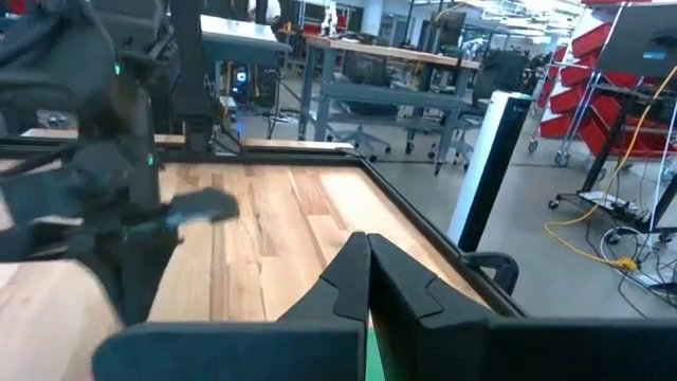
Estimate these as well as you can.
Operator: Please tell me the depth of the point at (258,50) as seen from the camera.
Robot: Around 42.0 inches.
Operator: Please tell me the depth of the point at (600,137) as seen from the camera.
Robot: Around 143.0 inches.
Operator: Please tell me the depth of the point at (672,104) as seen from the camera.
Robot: Around 86.6 inches.
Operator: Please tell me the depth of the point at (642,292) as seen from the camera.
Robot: Around 76.3 inches.
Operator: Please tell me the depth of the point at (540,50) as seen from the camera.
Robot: Around 172.3 inches.
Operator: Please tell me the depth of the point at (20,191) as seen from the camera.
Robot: Around 8.6 inches.
